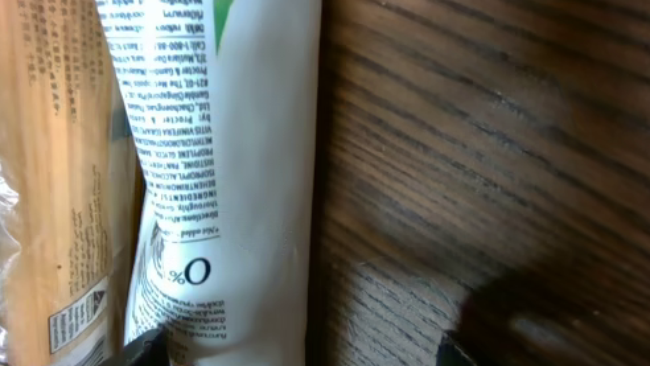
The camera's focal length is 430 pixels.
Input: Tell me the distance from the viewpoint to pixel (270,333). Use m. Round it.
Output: 0.09 metres
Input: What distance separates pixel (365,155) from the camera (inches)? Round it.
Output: 4 inches
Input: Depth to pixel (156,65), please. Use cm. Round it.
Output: 7 centimetres
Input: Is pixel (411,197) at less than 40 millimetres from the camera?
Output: no
